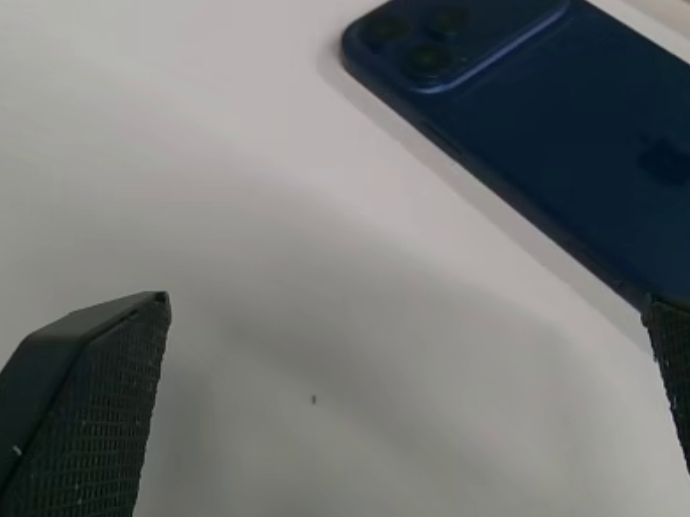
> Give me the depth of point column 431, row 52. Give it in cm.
20.2
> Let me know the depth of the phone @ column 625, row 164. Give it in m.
0.181
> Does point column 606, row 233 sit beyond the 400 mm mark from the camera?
nope
